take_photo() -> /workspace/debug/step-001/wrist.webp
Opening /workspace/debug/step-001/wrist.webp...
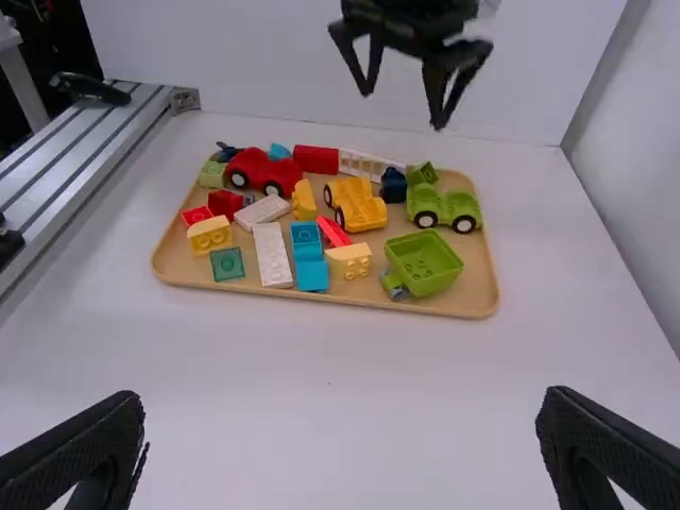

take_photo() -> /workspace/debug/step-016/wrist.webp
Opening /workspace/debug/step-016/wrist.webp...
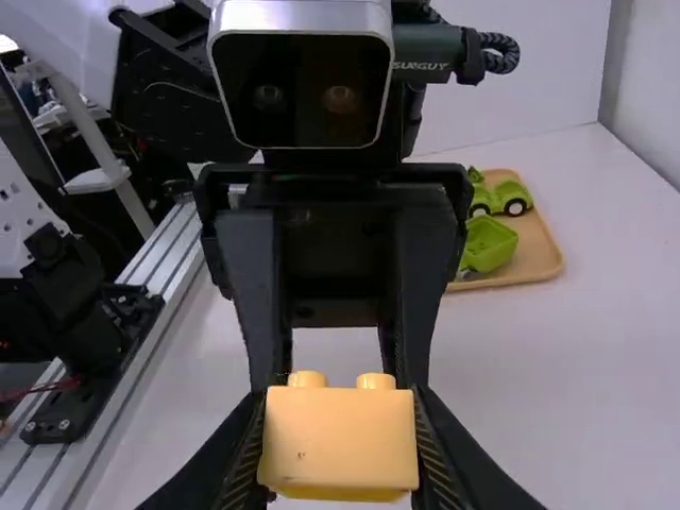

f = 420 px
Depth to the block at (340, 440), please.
8 cm
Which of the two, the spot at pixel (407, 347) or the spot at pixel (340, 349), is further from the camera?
the spot at pixel (340, 349)
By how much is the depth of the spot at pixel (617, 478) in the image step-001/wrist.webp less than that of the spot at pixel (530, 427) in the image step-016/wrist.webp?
27 cm
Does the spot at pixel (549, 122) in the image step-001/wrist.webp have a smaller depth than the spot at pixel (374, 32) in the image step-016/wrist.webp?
nope
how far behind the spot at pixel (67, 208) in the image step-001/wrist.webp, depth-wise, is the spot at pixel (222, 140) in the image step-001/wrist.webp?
18 cm
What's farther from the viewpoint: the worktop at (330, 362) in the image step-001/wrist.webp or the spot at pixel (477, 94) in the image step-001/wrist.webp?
the spot at pixel (477, 94) in the image step-001/wrist.webp
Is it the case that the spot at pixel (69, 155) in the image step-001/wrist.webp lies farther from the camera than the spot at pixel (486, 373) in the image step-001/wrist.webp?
yep
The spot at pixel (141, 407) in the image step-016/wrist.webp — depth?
46 cm
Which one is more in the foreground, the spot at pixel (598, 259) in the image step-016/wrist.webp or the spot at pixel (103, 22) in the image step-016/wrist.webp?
the spot at pixel (103, 22) in the image step-016/wrist.webp
